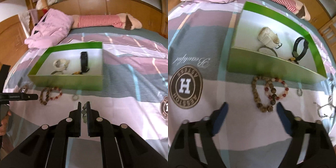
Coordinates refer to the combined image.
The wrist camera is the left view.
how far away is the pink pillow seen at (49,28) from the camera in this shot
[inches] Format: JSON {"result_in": 19}
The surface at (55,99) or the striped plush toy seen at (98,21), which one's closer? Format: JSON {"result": "surface at (55,99)"}
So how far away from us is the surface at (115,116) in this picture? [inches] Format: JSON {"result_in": 7}
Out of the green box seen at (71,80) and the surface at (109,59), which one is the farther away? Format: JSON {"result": "surface at (109,59)"}
